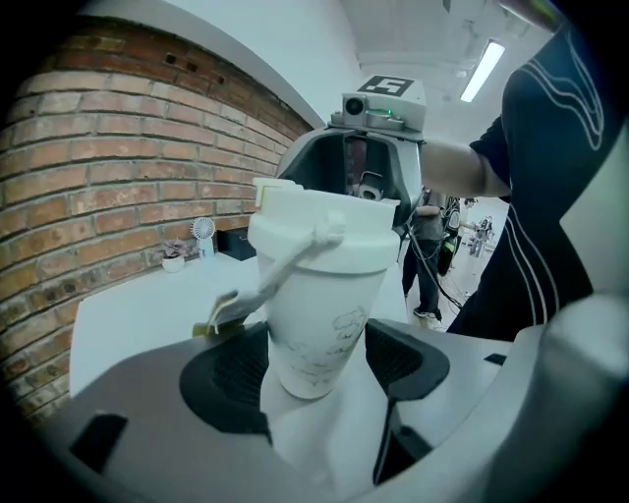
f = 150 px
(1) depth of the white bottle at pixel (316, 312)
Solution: Its depth is about 0.057m.
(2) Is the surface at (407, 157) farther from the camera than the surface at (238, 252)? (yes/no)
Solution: No
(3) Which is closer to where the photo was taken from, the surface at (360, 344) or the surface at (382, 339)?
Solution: The nearer one is the surface at (382, 339).
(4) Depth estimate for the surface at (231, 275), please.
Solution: The camera is 0.348m from the surface at (231, 275).
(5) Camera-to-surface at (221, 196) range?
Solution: 0.453m or so.
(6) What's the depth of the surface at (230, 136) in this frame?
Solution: Approximately 0.406m.
